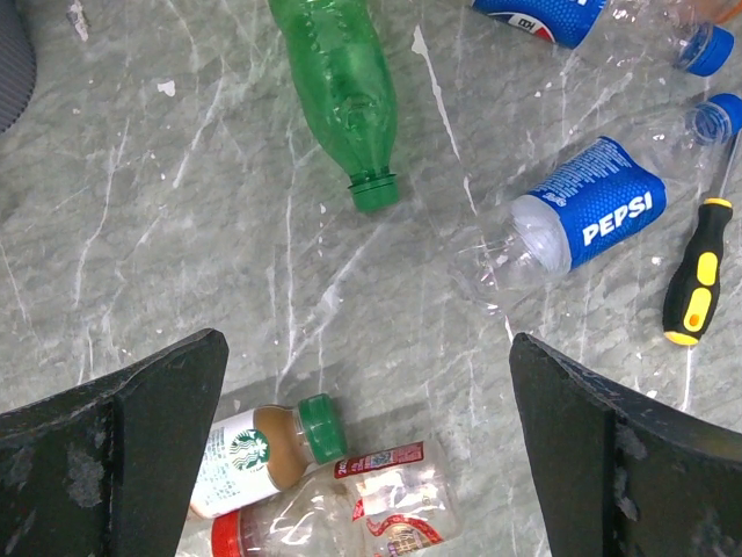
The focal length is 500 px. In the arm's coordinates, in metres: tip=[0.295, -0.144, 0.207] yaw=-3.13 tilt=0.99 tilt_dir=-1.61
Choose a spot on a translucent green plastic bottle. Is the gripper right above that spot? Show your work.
Translucent green plastic bottle: at (342, 80)
Where the gripper would land: (358, 334)
Gap right in the image ≈ -0.012 m
Gap up in the image ≈ 0.148 m
Image right, in the arm's axes = (cos(yaw), sin(yaw)) = (cos(-3.13), sin(-3.13)) = (-1.000, -0.012)
Image up, in the arm's axes = (-sin(yaw), cos(yaw)) = (0.012, -1.000)
Move = gap right × image right + gap up × image up = -0.012 × (-1.000, -0.012) + 0.148 × (0.012, -1.000) = (0.014, -0.148) m
Target = tip + move = (0.295, -0.144) + (0.014, -0.148) = (0.309, -0.292) m
Length of the move = √(0.014² + (-0.148)²) = 0.149 m
Lined up (within 0.02 m)? 0.149 ≥ 0.02, so no
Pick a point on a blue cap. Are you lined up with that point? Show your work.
Blue cap: at (707, 51)
Where the gripper would land: (358, 334)
Gap right in the image ≈ 0.228 m
Gap up in the image ≈ 0.189 m
Image right, in the arm's axes = (cos(yaw), sin(yaw)) = (cos(-3.13), sin(-3.13)) = (-1.000, -0.012)
Image up, in the arm's axes = (-sin(yaw), cos(yaw)) = (0.012, -1.000)
Move = gap right × image right + gap up × image up = 0.228 × (-1.000, -0.012) + 0.189 × (0.012, -1.000) = (-0.226, -0.192) m
Target = tip + move = (0.295, -0.144) + (-0.226, -0.192) = (0.069, -0.336) m
Length of the move = √((-0.226)² + (-0.192)²) = 0.297 m
Lined up (within 0.02 m)? 0.297 ≥ 0.02, so no
